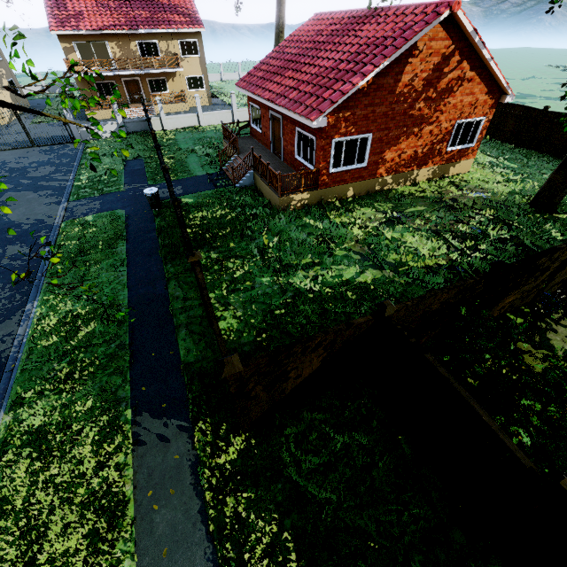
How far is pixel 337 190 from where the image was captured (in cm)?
1359

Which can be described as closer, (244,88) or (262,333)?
(262,333)

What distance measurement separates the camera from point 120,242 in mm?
11695

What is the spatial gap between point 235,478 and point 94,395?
4002 millimetres

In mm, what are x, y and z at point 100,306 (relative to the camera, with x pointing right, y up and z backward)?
(-5803, -745, -8992)

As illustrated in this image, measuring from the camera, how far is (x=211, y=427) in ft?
20.3

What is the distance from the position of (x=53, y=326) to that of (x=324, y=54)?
612 inches

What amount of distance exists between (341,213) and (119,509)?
12033 millimetres

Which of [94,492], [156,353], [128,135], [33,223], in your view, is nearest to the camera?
[94,492]

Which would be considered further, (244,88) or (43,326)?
(244,88)

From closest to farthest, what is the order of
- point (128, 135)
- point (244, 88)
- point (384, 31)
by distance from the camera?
point (384, 31), point (244, 88), point (128, 135)

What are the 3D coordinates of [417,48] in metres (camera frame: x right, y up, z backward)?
(5.20, 9.12, -10.99)

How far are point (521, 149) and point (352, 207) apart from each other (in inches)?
600

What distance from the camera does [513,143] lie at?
19828 millimetres

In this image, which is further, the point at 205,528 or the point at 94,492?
the point at 94,492

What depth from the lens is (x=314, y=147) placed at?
1253 centimetres

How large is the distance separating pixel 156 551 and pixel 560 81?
6772cm

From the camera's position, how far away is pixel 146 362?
24.3 ft

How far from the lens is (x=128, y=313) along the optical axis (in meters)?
8.73

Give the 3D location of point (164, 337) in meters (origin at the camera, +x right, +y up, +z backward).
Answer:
(-3.37, -1.54, -8.01)

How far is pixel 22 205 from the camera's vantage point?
1458 cm

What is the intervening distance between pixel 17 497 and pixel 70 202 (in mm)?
13929

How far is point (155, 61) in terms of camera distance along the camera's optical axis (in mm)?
29250
